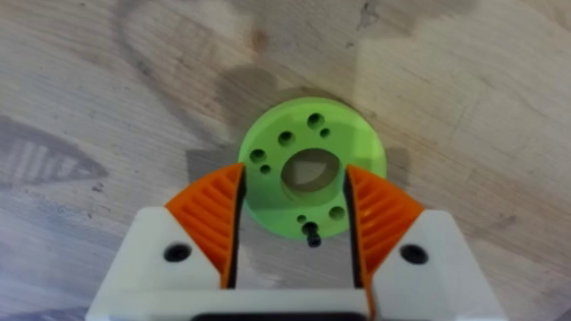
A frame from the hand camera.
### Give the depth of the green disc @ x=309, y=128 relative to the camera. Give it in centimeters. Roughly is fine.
20 centimeters

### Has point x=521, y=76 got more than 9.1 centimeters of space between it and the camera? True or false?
True

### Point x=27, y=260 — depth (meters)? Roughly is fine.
0.24 meters

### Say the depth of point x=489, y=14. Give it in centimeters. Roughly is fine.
20 centimeters

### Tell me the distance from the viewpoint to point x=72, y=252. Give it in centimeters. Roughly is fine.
24 centimeters

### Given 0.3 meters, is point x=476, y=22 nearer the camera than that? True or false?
True

